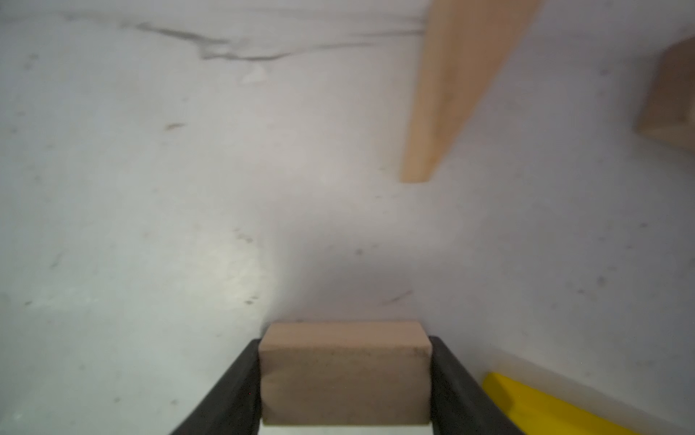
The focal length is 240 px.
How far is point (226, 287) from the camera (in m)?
0.096
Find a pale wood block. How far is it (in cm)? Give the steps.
Pixel: (341, 373)
Endpoints: (261, 373), (429, 373)
Size in the image = 429 - 261 = 168 px
Actual size ~ 5.6 cm
Depth = focal length * actual size / size in the image = 240 * 5.6 / 168 = 8.0 cm
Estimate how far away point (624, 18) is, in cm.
8.5
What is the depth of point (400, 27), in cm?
8.6
